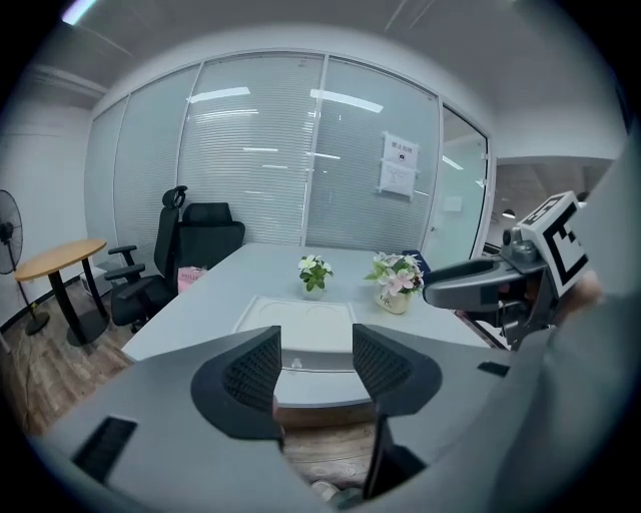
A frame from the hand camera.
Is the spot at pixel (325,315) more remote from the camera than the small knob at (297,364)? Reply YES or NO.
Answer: YES
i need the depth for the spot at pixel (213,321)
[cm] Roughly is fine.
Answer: It's about 33 centimeters away.
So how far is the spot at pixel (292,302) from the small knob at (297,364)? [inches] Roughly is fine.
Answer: About 6 inches.
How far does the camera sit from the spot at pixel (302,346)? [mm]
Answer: The camera is 243 millimeters from the spot at pixel (302,346).
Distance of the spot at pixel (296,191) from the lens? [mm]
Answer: Its depth is about 1018 millimeters.
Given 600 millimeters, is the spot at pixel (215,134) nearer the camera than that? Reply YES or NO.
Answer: NO
